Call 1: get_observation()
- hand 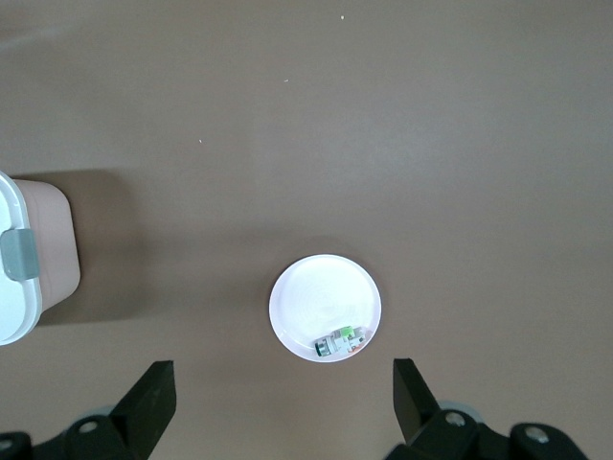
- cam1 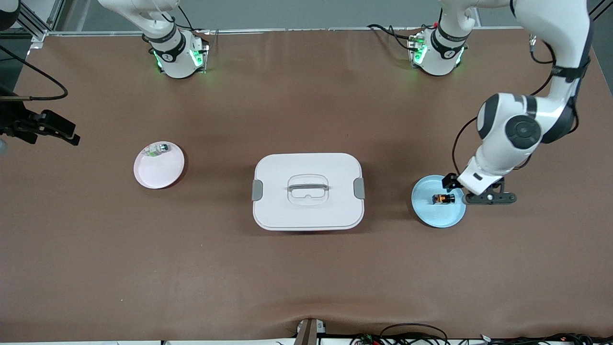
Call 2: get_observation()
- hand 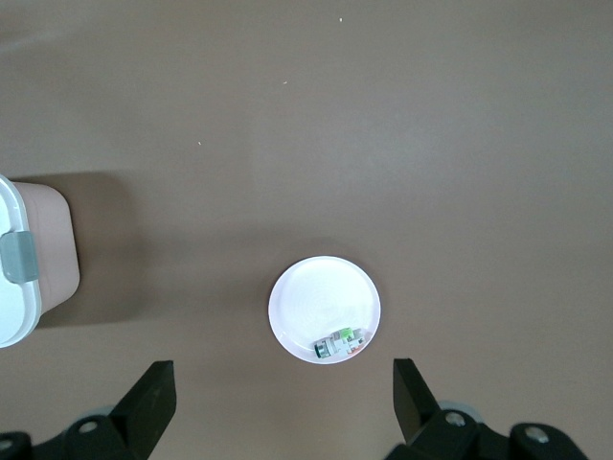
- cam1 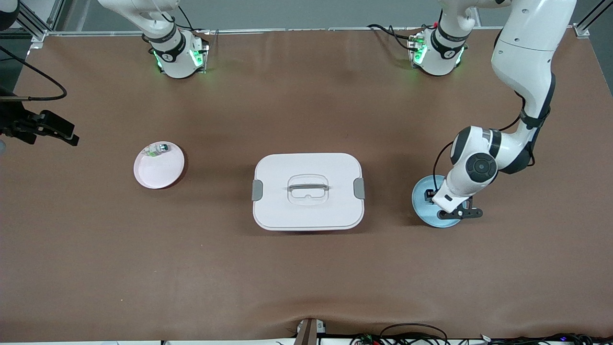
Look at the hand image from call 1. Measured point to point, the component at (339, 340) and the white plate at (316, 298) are 7.8 cm apart.
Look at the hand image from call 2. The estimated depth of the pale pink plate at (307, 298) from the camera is 61.7 cm.
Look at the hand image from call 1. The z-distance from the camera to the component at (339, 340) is 60.7 cm.
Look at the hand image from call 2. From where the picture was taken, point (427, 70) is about 57.7 cm away.
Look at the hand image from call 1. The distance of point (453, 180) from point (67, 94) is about 63.4 cm.
